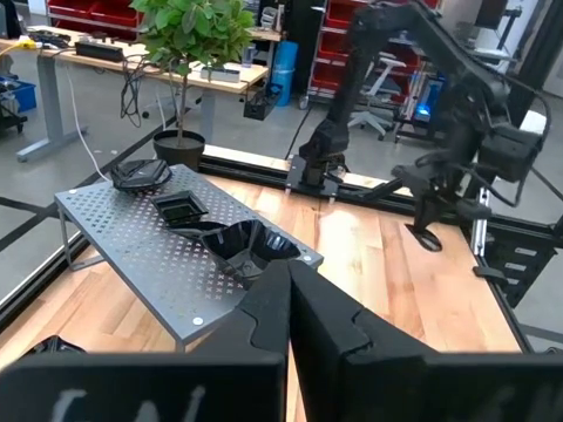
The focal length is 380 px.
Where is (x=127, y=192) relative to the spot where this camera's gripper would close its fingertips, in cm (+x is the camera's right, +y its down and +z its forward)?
(-22.8, -4.7, 43.1)

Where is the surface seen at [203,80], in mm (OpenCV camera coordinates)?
(-421, -701, 2013)

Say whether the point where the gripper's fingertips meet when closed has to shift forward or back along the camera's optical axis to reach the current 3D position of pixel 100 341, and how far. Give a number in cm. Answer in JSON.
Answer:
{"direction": "forward", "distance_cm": 36.7}

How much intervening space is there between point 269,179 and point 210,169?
14.7 centimetres

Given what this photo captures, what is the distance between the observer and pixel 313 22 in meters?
4.179

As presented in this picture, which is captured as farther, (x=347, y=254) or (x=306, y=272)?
(x=347, y=254)

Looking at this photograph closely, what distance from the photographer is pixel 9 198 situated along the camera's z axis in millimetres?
2128

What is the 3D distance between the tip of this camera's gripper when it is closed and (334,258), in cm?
62.8

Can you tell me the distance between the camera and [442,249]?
82.1cm

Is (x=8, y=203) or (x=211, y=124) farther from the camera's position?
(x=211, y=124)

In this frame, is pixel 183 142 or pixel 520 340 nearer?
pixel 520 340

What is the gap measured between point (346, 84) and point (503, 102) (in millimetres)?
292

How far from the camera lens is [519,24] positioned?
3.620 metres

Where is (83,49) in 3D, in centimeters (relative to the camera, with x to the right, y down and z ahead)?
(-112.9, -92.2, 208.6)

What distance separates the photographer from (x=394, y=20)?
690mm

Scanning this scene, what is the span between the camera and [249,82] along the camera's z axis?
2090 millimetres

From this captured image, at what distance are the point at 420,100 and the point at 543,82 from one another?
3.396m

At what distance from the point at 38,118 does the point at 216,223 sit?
3411 mm

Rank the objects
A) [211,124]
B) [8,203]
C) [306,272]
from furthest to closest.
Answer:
1. [211,124]
2. [8,203]
3. [306,272]

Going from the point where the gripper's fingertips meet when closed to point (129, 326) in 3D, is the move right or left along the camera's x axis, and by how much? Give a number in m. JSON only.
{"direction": "left", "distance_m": 0.211}

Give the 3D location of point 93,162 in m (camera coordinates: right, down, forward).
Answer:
(-1.372, -0.355, 2.670)

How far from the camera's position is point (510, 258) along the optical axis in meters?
0.915

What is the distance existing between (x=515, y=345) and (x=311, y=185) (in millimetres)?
505

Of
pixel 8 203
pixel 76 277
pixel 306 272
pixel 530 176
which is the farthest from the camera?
pixel 530 176

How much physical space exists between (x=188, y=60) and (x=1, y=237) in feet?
5.791

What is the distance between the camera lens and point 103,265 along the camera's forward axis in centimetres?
59.7

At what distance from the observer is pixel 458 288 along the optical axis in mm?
710
